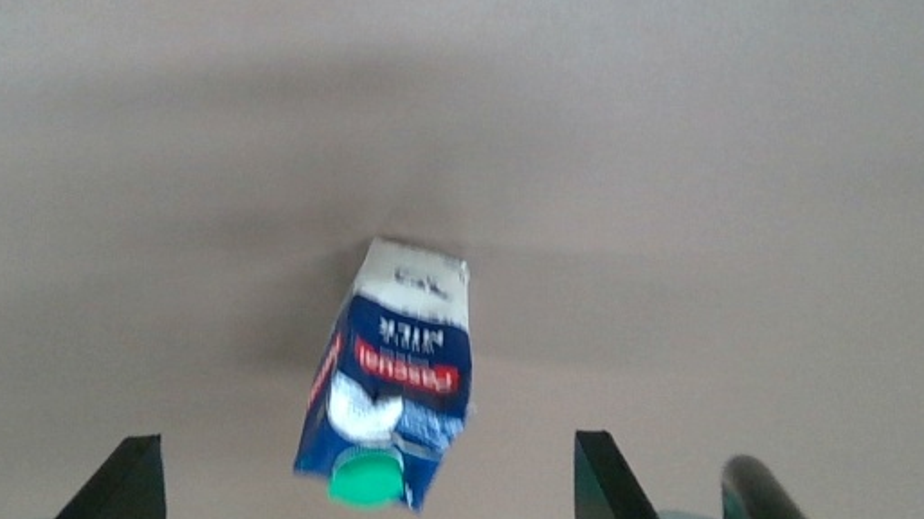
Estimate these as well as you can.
Give the along-axis distance from the fingertip plane to the milk at (391,377).
=> 18.1 centimeters
